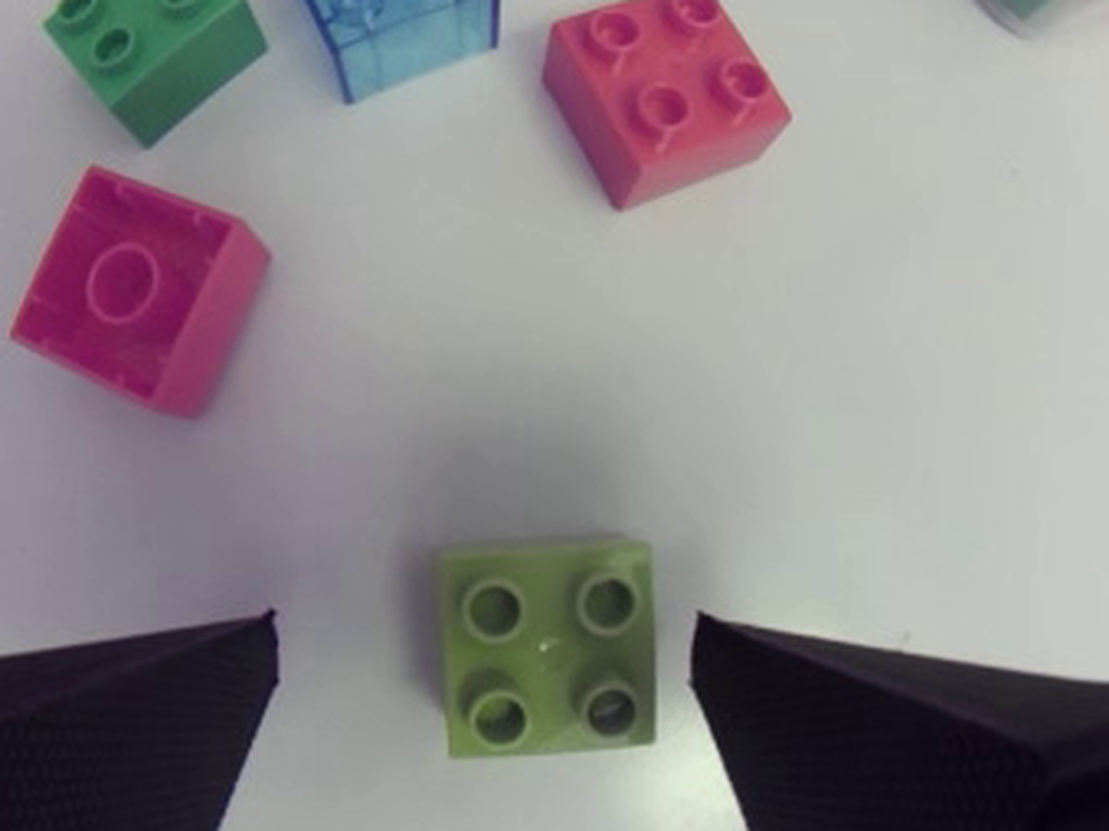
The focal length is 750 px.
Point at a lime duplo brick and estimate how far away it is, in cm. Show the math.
Pixel: (547, 642)
Opposite edges: (443, 653), (652, 642)
Span in the image = √((652 - 443)² + (653 - 642)²) = 209 px
Physical span ≈ 3.1 cm
Distance from the camera = focal length · physical span / span in the image = 750 · 3.1 / 209 = 11.1 cm
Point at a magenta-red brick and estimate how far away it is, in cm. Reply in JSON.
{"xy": [139, 286], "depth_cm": 10.8}
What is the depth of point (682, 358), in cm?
12.7
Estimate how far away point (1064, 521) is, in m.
0.128
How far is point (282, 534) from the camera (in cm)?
12.3
